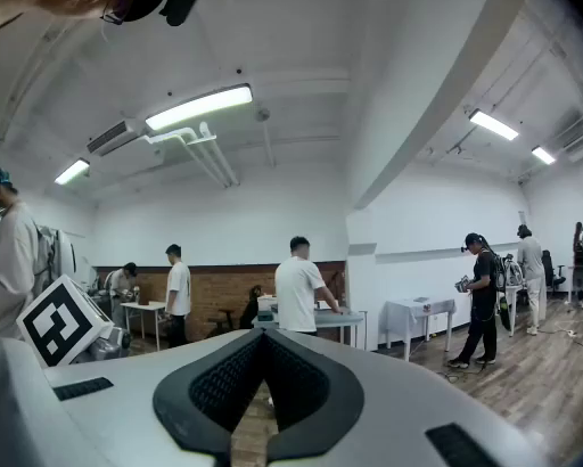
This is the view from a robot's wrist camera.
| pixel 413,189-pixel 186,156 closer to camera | pixel 186,156 |
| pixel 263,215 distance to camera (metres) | 2.5 |
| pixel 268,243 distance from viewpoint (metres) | 2.5 |
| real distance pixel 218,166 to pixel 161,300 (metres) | 2.4 |
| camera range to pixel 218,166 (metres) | 2.3 |
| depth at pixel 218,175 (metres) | 2.4 |
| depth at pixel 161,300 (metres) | 2.2 |
